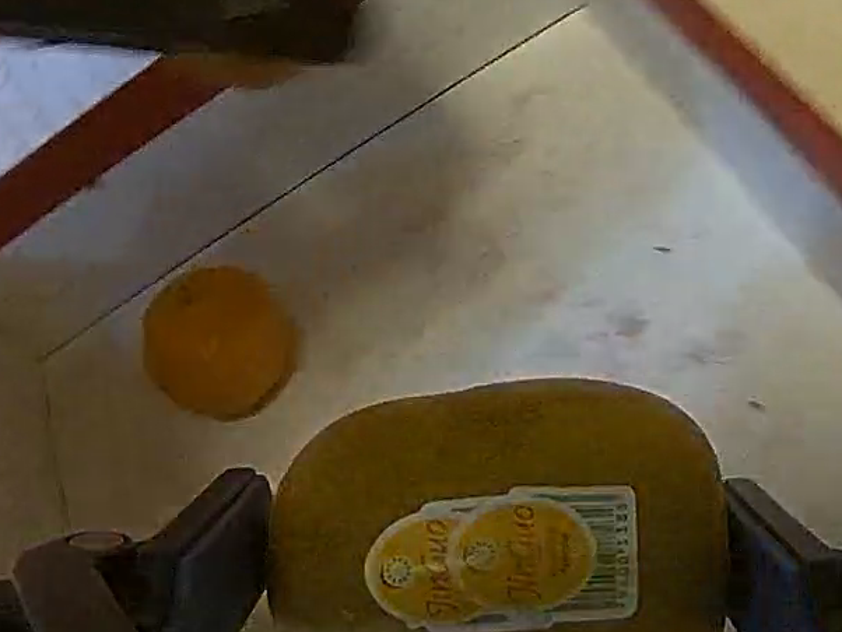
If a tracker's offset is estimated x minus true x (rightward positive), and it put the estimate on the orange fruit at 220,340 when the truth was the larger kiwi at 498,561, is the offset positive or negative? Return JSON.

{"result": "negative"}

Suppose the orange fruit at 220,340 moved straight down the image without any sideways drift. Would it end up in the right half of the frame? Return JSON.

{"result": "no"}

